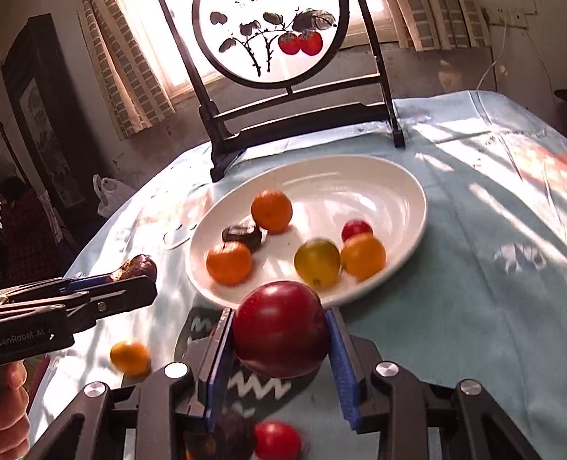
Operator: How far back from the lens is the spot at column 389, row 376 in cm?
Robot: The estimated depth of the spot at column 389, row 376 from the camera is 6.8 cm.
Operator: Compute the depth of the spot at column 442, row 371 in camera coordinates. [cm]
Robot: The camera is separated from the spot at column 442, row 371 by 15.0 cm.
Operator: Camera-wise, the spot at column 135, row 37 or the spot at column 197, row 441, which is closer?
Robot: Of the spot at column 135, row 37 and the spot at column 197, row 441, the one in front from the camera's view is the spot at column 197, row 441.
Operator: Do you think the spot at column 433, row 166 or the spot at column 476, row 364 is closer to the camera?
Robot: Checking the spot at column 433, row 166 against the spot at column 476, row 364, the one with less depth is the spot at column 476, row 364.
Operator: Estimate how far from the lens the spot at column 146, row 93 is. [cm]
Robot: Along the camera's viewing axis, the spot at column 146, row 93 is 107.6 cm out.
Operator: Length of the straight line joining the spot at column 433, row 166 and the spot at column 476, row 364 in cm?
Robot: Taking depth into account, the spot at column 433, row 166 and the spot at column 476, row 364 are 26.2 cm apart.
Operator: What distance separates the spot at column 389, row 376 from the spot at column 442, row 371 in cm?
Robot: A string stretched from the spot at column 389, row 376 to the spot at column 442, row 371 would measure 12.3 cm.
